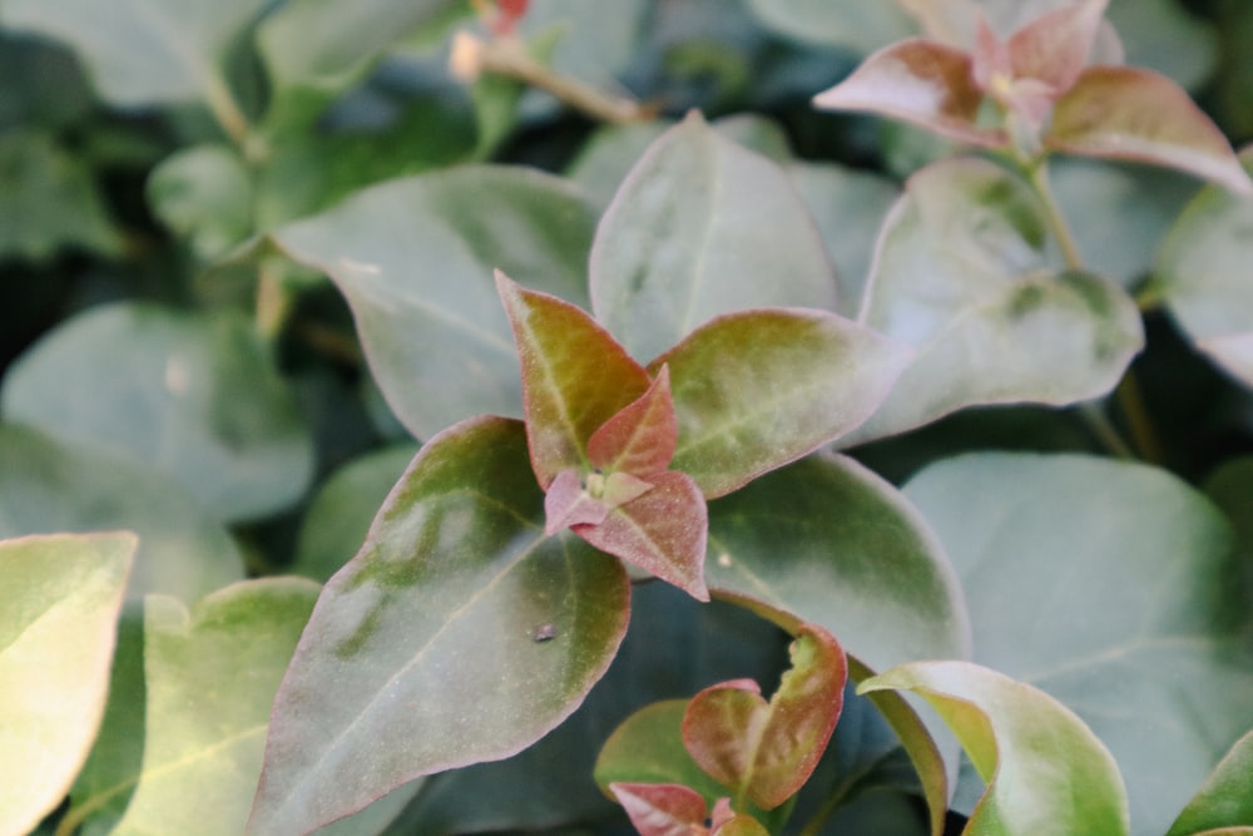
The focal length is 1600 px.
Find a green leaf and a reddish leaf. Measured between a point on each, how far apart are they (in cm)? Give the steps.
Green leaf: pixel (446, 280), depth ≈ 23.3 cm
Reddish leaf: pixel (566, 376), depth ≈ 20.4 cm
Gap in the image plane ≈ 2.4 cm
Depth gap = 23.3 - 20.4 = 2.9 cm
Distance = √(gap in the image plane² + depth gap²) = √(2.4² + 2.9²) = 3.8 cm
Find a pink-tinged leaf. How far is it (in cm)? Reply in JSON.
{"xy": [773, 389], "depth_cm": 20.6}
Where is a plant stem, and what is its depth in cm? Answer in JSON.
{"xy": [556, 83], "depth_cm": 28.2}
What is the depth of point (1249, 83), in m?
0.285
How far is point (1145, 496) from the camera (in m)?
0.232
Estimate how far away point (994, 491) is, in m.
0.233
